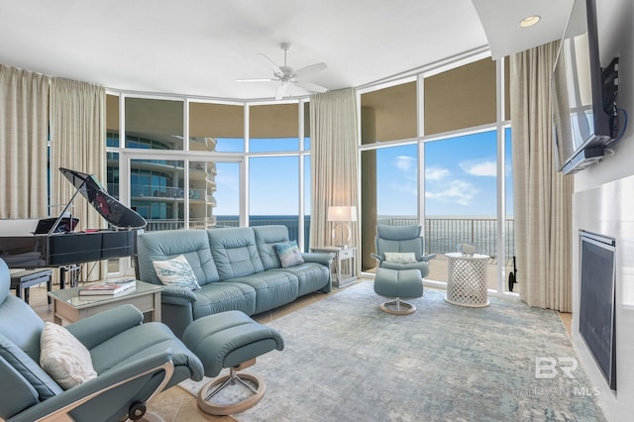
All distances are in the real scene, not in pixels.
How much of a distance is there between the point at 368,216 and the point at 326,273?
72.5 inches

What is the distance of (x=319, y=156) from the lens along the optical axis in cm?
549

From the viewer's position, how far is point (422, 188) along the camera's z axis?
4.75 metres

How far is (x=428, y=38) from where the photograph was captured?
12.1 feet

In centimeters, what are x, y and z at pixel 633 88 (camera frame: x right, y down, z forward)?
(150, -58, 148)

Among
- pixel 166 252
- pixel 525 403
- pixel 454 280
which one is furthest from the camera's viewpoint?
pixel 454 280

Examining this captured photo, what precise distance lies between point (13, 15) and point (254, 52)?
244 centimetres

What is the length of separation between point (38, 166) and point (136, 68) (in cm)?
204

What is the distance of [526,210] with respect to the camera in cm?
364

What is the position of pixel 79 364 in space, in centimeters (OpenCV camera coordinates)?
(-97, 63, 128)

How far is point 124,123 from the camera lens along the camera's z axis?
5.42 metres

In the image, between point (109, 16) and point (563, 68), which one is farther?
point (109, 16)

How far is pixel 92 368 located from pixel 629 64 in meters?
2.89

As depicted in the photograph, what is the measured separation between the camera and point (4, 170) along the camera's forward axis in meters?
4.30

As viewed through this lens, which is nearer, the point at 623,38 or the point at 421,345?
the point at 623,38

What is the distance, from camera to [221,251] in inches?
140

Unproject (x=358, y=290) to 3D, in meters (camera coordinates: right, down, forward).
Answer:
(0.58, 1.13, 4.41)

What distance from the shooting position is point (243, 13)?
3.17 m

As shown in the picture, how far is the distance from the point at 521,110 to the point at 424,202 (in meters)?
1.72

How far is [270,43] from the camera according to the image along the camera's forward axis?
377cm

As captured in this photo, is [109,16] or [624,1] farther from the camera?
[109,16]

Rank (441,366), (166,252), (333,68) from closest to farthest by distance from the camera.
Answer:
(441,366) < (166,252) < (333,68)

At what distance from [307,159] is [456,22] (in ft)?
10.5
